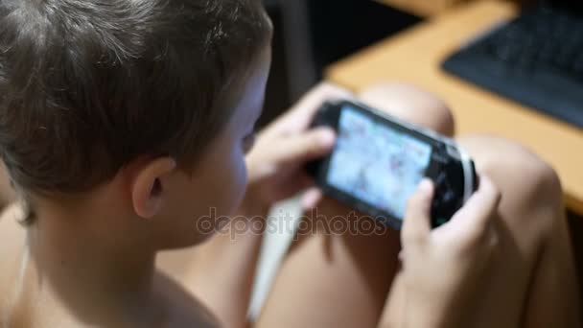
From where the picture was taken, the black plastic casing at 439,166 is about 83.6 cm away.
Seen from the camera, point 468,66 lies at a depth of 103.0 cm.
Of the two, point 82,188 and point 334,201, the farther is point 334,201.
